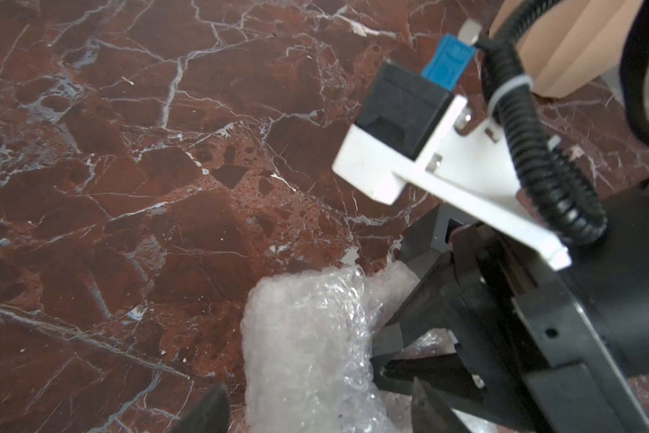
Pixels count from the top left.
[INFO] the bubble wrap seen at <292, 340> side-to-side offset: 1.2 cm to the left.
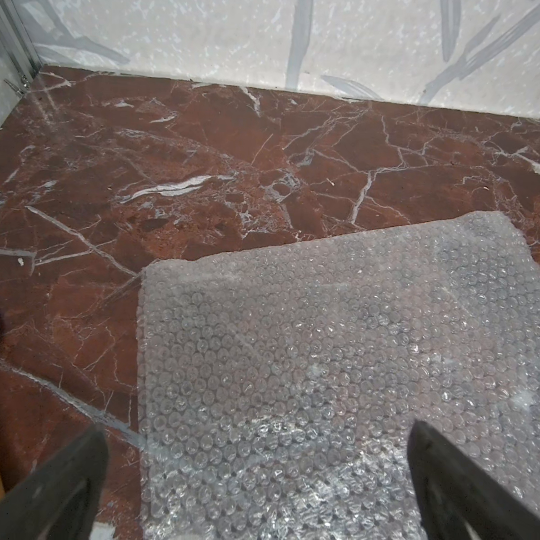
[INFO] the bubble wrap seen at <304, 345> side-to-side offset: 4.2 cm to the right.
